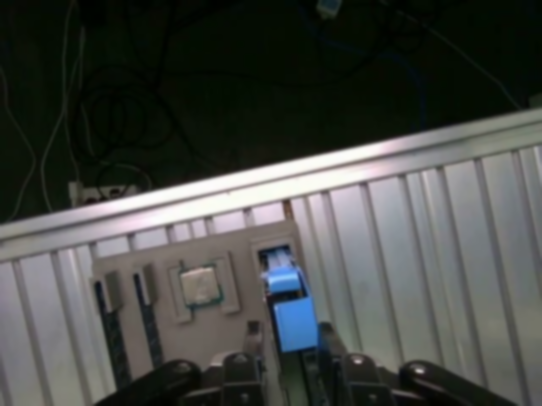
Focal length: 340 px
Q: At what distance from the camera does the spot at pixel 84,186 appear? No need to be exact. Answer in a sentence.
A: The range from the camera to the spot at pixel 84,186 is 116 centimeters.
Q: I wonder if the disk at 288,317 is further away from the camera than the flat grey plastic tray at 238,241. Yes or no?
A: No
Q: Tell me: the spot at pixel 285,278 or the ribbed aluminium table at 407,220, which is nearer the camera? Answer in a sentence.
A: From the camera's viewpoint, the closer of the spot at pixel 285,278 and the ribbed aluminium table at 407,220 is the spot at pixel 285,278.
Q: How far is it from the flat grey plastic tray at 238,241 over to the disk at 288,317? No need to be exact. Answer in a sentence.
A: The distance from the flat grey plastic tray at 238,241 to the disk at 288,317 is 16 centimeters.
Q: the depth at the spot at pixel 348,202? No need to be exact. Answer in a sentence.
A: The camera sees the spot at pixel 348,202 at a depth of 34 centimeters.
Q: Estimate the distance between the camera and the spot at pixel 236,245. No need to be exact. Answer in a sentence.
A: The spot at pixel 236,245 appears at a camera distance of 33 centimeters.
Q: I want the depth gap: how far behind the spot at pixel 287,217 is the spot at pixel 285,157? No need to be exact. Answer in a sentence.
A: The spot at pixel 285,157 is farther from the camera than the spot at pixel 287,217 by 82 centimeters.
